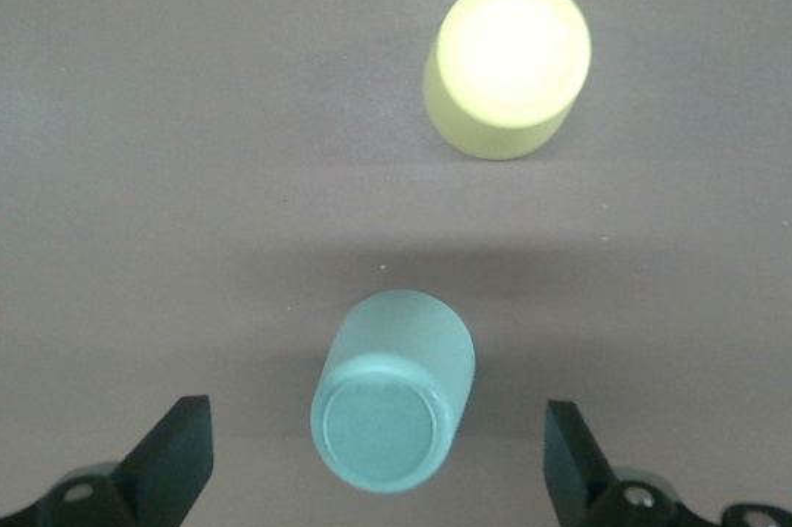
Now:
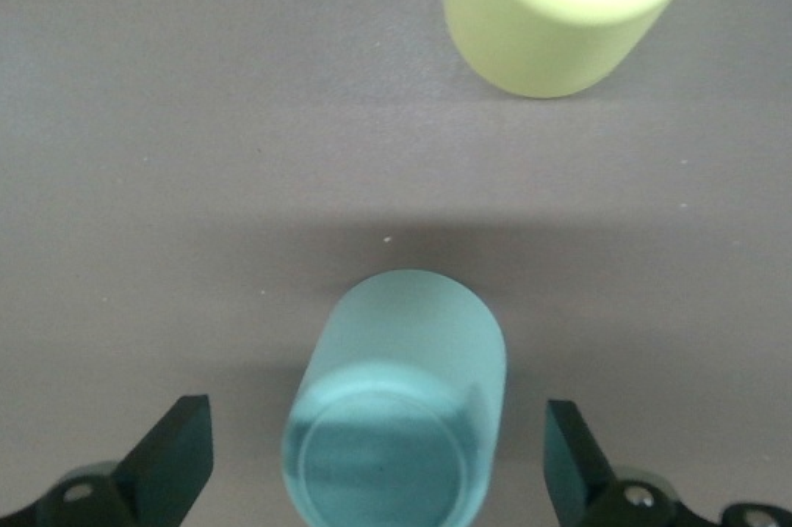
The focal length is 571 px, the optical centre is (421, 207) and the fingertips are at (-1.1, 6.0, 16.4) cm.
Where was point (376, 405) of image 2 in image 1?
[376, 384]
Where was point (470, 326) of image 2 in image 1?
[447, 330]
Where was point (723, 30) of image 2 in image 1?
[629, 108]
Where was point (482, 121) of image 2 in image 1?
[453, 177]
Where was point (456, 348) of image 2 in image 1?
[433, 346]
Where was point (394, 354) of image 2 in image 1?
[390, 349]
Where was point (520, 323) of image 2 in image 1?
[485, 328]
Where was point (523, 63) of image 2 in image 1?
[477, 143]
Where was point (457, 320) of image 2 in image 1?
[437, 326]
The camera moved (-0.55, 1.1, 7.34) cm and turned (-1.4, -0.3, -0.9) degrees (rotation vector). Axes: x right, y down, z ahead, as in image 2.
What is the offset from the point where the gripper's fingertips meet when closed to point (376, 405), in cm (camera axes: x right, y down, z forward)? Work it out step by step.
Match in image 1: (376, 384)
Lens distortion: small
Without the rotation = (376, 384) rotated by (1.4, 0.3, 0.9) degrees = (377, 368)
Parallax in y = 368 - 405 = -37 px
Pixels from centre = 368 - 207 = 161 px
Depth = (focal length * move down - pixels from centre * move ahead) / parallax = (571 * 1.1 - 161 * 7.34) / (-37) = (628.1 - 1181.74) / (-37) = -553.64 / (-37) = 15.0 cm
Right of the camera = (x - centre x) * depth / focal length = (376 - 421) * 15.0 / 571 = -1.2 cm
Down from the camera = (y - centre y) * depth / focal length = (405 - 207) * 15.0 / 571 = 5.2 cm
Offset = (right, down, depth) - fingertips = (-1.2, 5.2, 15.0) - (-1.1, 6.0, 16.4) = (-0.1, -0.8, -1.4) cm
Is that point where the fingertips would close? yes
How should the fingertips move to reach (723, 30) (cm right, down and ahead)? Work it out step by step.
Match in image 1: (629, 108)
Lens distortion: small
Without the rotation = (629, 108) rotated by (1.4, 0.3, 0.9) degrees = (635, 97)
Parallax in x = 635 - 723 = -88 px
Pixels from centre = 635 - 421 = 214 px
Depth = (focal length * move right - pixels from centre * move ahead) / parallax = (571 * (-0.55) - 214 * 7.34) / (-88) = (-314.05 - 1570.76) / (-88) = -1884.81 / (-88) = 21.4 cm
Right of the camera ≈ 11.5 cm
Down from the camera ≈ -6.8 cm
Offset = (right, down, depth) - fingertips = (11.5, -6.8, 21.4) - (-1.1, 6.0, 16.4) = (12.6, -12.8, 5.0) cm
Is that point where the fingertips would close? no
